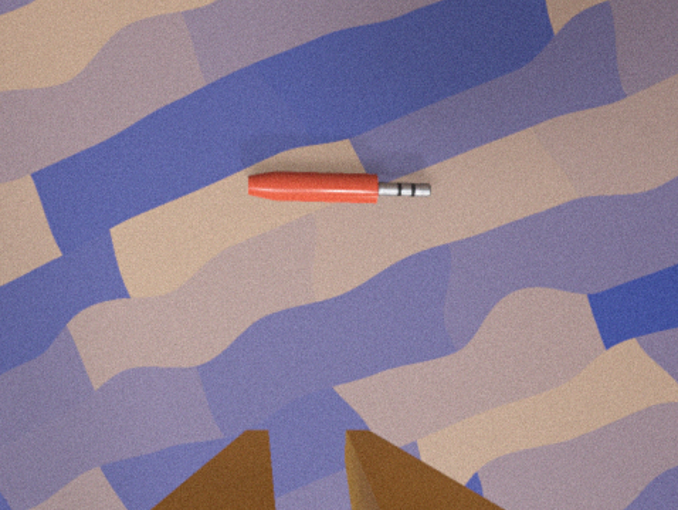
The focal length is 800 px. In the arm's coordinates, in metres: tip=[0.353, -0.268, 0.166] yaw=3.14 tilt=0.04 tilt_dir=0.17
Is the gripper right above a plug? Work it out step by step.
Plug: at (329, 186)
Spot straight below the gripper: (298, 272)
Offset right in the image ≈ 0.007 m
Offset up in the image ≈ 0.025 m
Image right, in the arm's axes = (cos(yaw), sin(yaw)) = (cos(3.14), sin(3.14)) = (-1.000, 0.002)
Image up, in the arm's axes = (-sin(yaw), cos(yaw)) = (-0.002, -1.000)
Move = offset right * image right + offset up * image up = 0.007 * (-1.000, 0.002) + 0.025 * (-0.002, -1.000) = (-0.007, -0.025) m
New position = tip + move = (0.353, -0.268) + (-0.007, -0.025) = (0.346, -0.293) m
Distance to move = sqrt((-0.007)^2 + (-0.025)^2) = 0.026 m
Lined up (within 0.02 m)? 0.026 >= 0.02, so no
